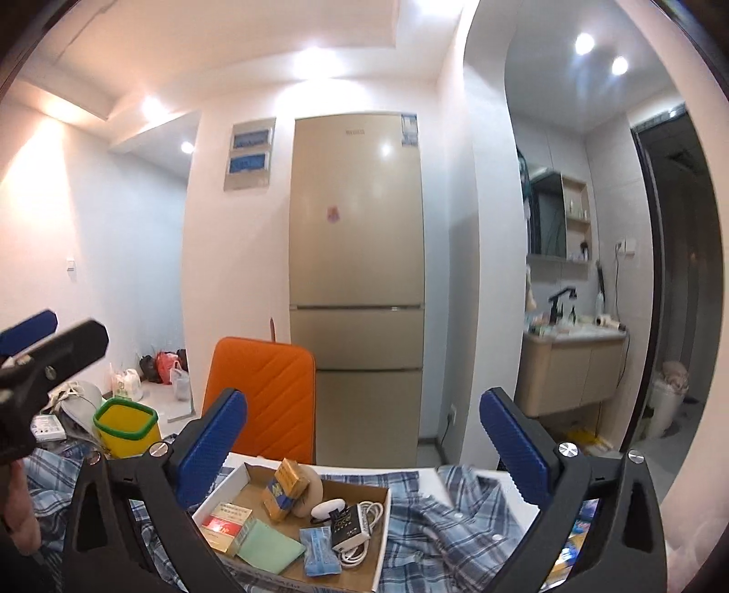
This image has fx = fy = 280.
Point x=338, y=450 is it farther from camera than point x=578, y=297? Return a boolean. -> False
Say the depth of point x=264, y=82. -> I'd say 4.5 feet.
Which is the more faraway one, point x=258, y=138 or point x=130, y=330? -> Point x=130, y=330 sits farther back.
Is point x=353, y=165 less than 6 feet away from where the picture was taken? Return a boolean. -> True
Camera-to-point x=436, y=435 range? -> About 5.3 feet from the camera.
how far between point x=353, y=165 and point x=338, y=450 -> 3.9 feet
